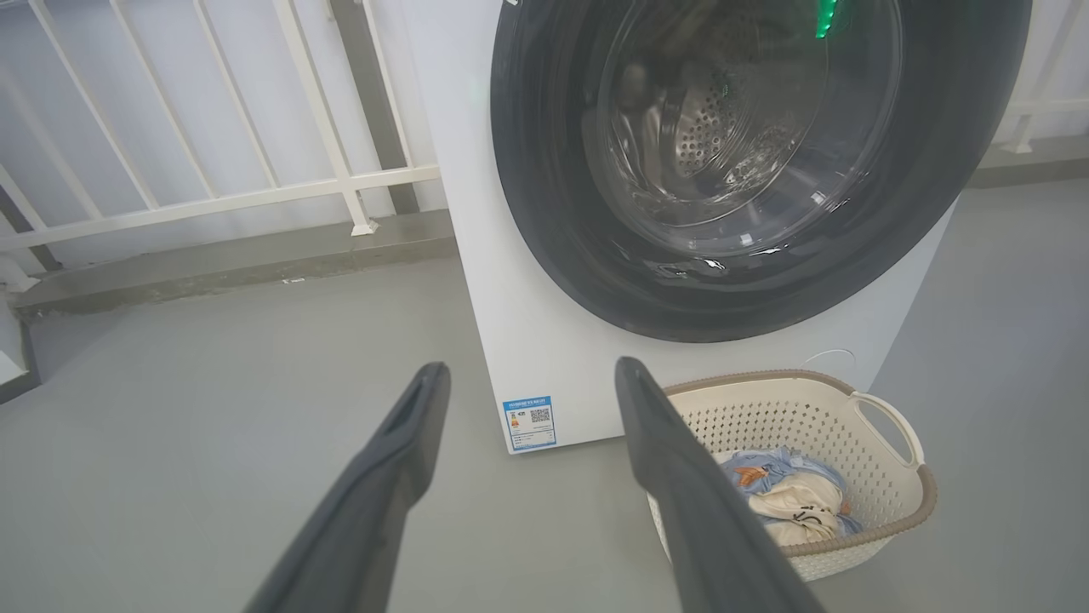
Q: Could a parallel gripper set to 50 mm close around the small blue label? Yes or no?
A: no
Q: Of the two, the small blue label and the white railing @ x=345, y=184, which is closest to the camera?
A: That would be the small blue label.
